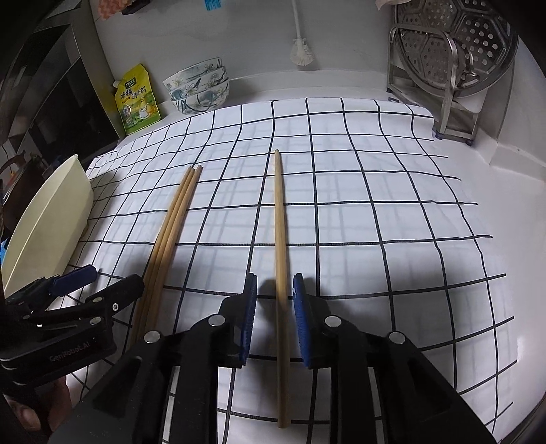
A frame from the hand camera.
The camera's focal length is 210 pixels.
- viewer distance to the single chopstick @ (280,212): 16.6cm.
- the point at (237,161) depth estimate: 22.1cm.
- distance from camera to the point at (182,241): 16.5cm.
- closest to lens, the point at (422,347) or the point at (127,186): The point at (422,347).
- 3D distance between the point at (182,241) and the single chopstick @ (280,212): 8.6cm.
